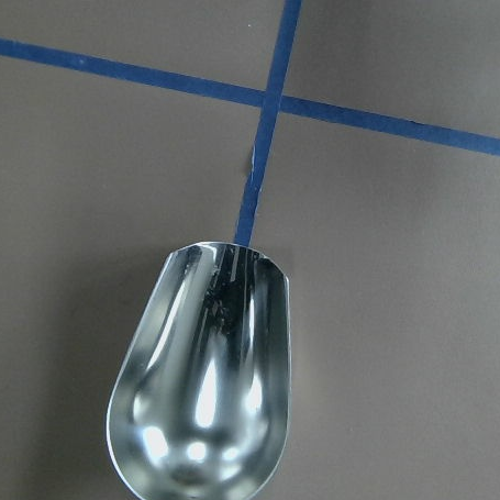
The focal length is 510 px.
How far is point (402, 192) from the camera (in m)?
0.308
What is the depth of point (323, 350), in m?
0.311
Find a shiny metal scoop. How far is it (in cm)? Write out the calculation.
Pixel: (197, 420)
Edge pixels: (115, 384), (289, 384)
Size in the image = 289 - 115 = 174 px
Real size ≈ 9.9 cm
Distance from the camera = focal length × real size / size in the image = 510 × 9.9 / 174 = 29.0 cm
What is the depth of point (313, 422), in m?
0.312
